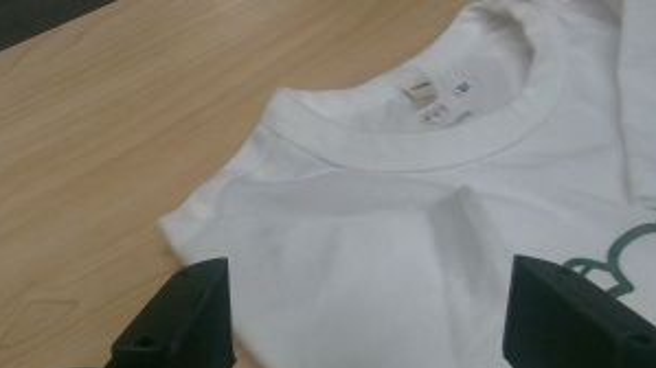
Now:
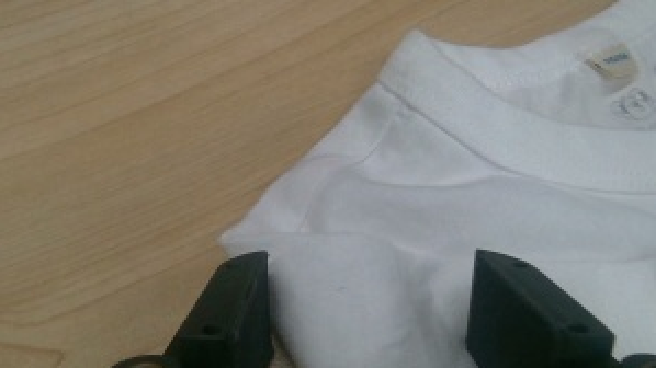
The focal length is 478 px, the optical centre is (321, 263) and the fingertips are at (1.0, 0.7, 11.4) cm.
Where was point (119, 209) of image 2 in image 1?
[105, 218]
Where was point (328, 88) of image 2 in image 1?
[235, 128]
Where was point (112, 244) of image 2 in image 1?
[102, 238]
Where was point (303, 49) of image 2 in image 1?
[216, 106]
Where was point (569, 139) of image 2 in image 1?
[377, 143]
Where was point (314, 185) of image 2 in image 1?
[218, 189]
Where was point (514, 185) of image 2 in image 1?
[342, 174]
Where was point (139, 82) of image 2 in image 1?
[115, 139]
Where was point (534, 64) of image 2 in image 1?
[368, 96]
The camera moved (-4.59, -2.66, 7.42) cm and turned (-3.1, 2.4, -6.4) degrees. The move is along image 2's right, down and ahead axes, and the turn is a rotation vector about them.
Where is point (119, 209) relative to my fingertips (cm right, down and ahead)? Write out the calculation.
Same point in image 1: (105, 218)
Lens distortion: small
With the camera's turn undone = (105, 218) rotated by (3.1, -2.4, 6.4) degrees = (87, 165)
Disparity in y = 165 − 209 = -44 px
Pixels from centre = 165 − 263 = -98 px
Depth = (focal length × move down − pixels from centre × move ahead) / disparity = (478 × (-2.66) − (-98) × 7.42) / (-44) = (-1271.48 − (-727.16)) / (-44) = -544.32 / (-44) = 12.4 cm
Right of the camera = (x − centre x) × depth / focal length = (119 − 321) × 12.4 / 478 = -5.2 cm
Down from the camera = (y − centre y) × depth / focal length = (209 − 263) × 12.4 / 478 = -1.4 cm
Offset = (right, down, depth) − fingertips = (-5.2, -1.4, 12.4) − (1.0, 0.7, 11.4) = (-6.2, -2.1, 1.0) cm
Would closing now pinch that exact spot? no
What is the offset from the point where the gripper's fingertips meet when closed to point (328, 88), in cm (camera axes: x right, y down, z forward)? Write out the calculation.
Same point in image 1: (235, 128)
Lens distortion: small
With the camera's turn undone = (235, 128) rotated by (3.1, -2.4, 6.4) degrees = (230, 88)
Disparity in x = 230 − 328 = -98 px
Pixels from centre = 230 − 321 = -91 px
Depth = (focal length × move right − pixels from centre × move ahead) / disparity = (478 × (-4.59) − (-91) × 7.42) / (-98) = (-2194.02 − (-675.22)) / (-98) = -1518.8 / (-98) = 15.5 cm
Right of the camera = (x − centre x) × depth / focal length = (328 − 321) × 15.5 / 478 = 0.2 cm
Down from the camera = (y − centre y) × depth / focal length = (88 − 263) × 15.5 / 478 = -5.7 cm
Offset = (right, down, depth) − fingertips = (0.2, -5.7, 15.5) − (1.0, 0.7, 11.4) = (-0.8, -6.4, 4.1) cm
Would closing now pinch that exact spot? no
